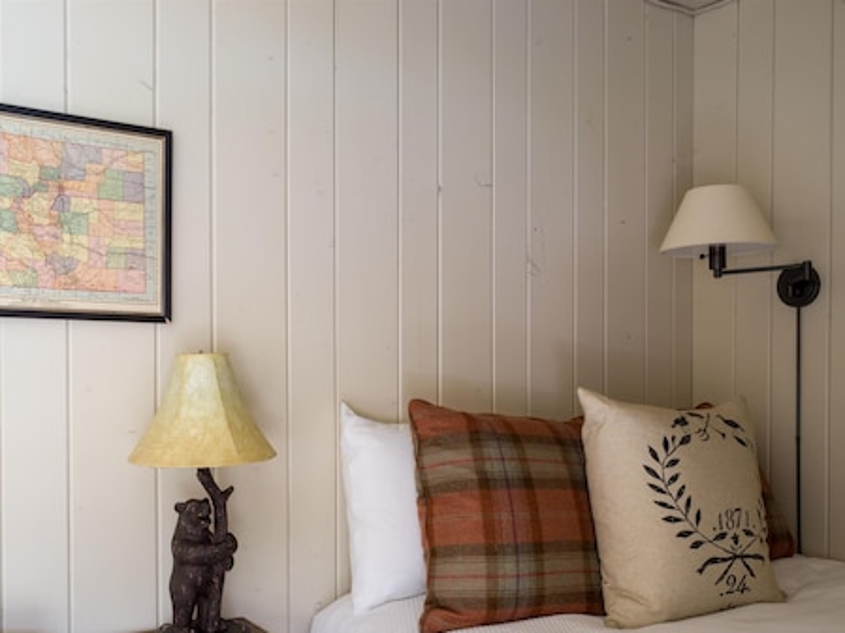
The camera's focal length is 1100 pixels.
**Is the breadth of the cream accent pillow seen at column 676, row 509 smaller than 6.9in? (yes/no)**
No.

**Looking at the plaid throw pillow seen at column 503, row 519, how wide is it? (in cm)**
Approximately 40.4cm.

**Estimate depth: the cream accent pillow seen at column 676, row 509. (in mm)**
Approximately 2109mm.

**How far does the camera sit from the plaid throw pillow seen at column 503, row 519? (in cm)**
Approximately 210.1cm.

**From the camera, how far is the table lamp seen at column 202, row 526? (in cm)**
Approximately 196.9cm.

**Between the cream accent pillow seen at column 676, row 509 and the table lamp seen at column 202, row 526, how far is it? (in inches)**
Approximately 35.2in.

